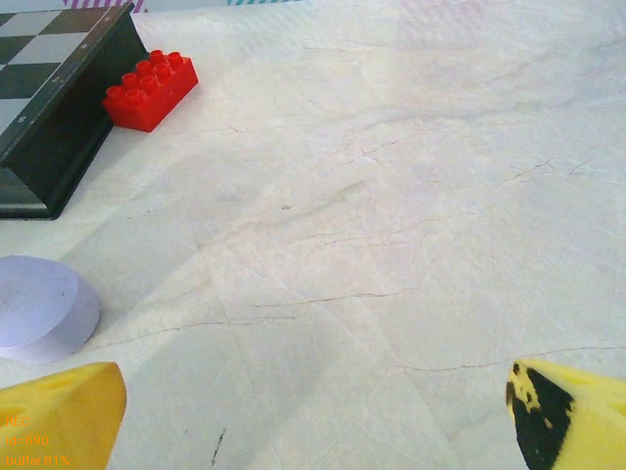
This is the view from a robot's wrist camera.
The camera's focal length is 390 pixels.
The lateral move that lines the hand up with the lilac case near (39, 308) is 4.3 inches left.
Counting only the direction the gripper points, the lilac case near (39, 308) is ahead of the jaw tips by 2.2 inches.
